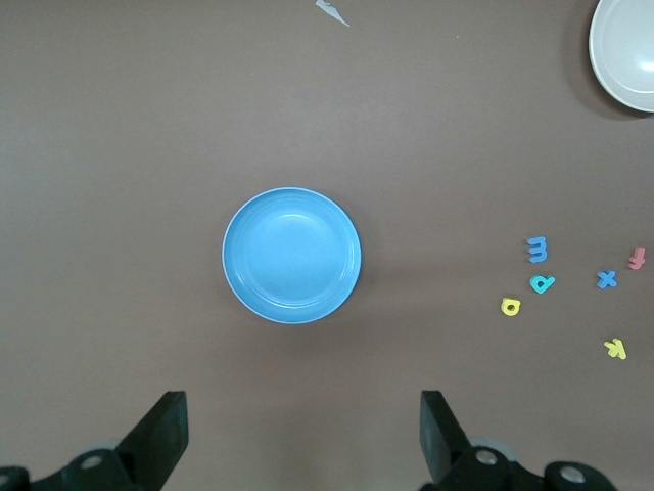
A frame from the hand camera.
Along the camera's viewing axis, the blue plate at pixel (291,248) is 58 centimeters out.
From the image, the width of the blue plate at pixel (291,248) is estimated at 20 centimeters.
